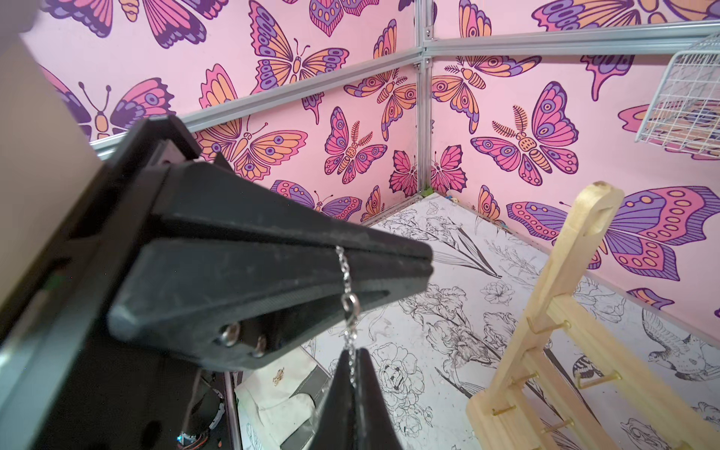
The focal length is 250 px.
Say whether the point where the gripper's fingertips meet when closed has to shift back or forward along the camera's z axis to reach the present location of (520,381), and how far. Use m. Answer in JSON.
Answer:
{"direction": "forward", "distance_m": 0.219}

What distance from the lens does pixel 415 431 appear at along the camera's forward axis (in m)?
0.384

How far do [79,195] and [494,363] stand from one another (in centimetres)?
53.7

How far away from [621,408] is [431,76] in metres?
0.743

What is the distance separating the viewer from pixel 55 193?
6.1cm

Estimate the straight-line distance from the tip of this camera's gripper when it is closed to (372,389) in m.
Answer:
0.023

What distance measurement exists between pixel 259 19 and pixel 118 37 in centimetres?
23.7

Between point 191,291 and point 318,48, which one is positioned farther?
point 318,48

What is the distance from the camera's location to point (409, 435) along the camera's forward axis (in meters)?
0.381

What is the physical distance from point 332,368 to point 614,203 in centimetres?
46.2

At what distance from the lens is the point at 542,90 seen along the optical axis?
1.636ft

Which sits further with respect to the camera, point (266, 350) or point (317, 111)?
point (317, 111)

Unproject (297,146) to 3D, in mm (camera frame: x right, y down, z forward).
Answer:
(-143, -177, 643)

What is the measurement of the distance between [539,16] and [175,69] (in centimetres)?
67.1

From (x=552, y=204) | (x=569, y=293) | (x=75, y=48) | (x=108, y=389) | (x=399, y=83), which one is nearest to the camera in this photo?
(x=108, y=389)

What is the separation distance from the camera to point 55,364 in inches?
1.76

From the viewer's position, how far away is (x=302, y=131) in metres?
0.633

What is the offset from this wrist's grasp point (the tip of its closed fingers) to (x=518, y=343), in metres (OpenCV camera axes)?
(0.175, 0.071, 0.173)

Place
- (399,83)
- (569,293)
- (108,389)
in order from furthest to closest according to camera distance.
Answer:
(399,83), (569,293), (108,389)

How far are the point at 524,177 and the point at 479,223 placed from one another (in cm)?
15.3

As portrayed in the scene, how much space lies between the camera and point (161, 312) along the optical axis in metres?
0.052

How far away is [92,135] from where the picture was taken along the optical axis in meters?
0.452

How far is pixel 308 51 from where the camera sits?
567 millimetres

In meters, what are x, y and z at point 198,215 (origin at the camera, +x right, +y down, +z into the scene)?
(-0.039, -0.001, 0.064)

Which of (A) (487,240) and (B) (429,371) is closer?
(B) (429,371)

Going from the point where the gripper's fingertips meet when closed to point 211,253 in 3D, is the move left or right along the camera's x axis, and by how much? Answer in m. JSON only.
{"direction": "left", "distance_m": 0.035}

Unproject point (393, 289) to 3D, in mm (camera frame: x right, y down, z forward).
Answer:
(12, 20, 78)
